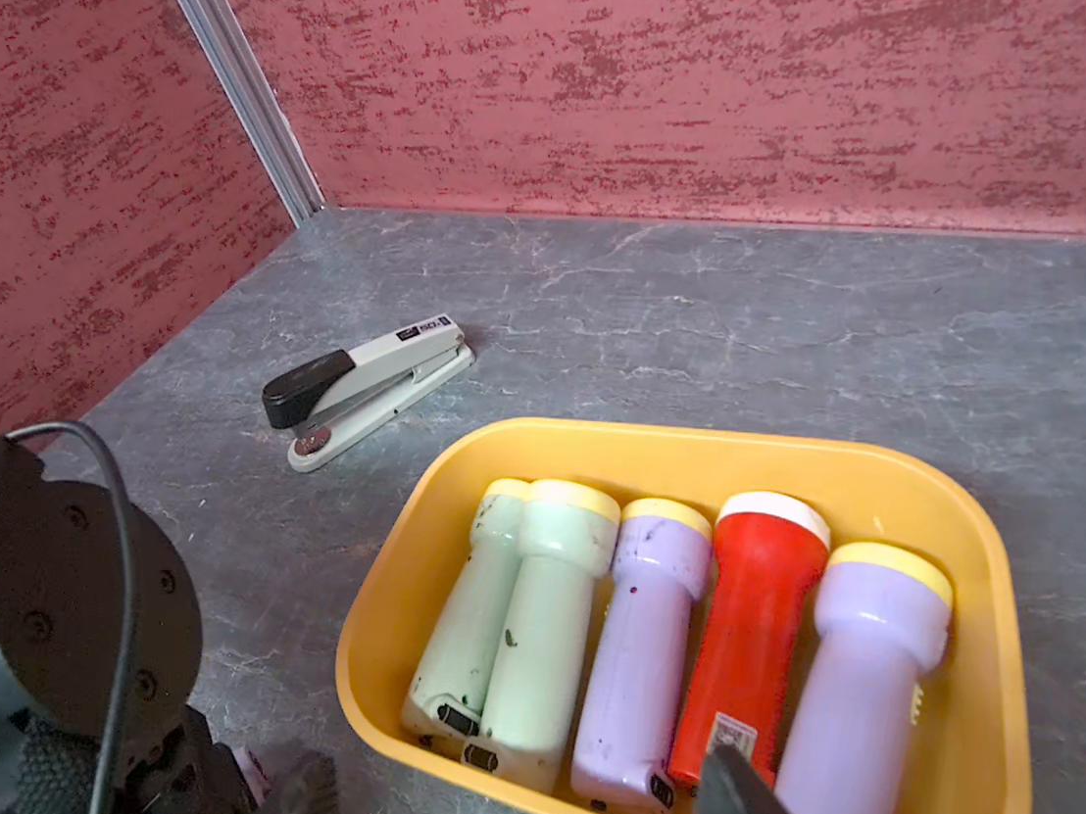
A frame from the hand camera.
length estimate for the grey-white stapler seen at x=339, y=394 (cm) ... 14.1
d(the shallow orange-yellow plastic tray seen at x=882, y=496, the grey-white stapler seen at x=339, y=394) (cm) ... 33.3
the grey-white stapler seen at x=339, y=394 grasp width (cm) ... 5.6
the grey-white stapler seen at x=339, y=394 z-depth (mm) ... 460
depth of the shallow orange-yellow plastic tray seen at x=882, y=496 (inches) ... 10.8
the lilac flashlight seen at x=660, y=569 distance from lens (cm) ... 29.0
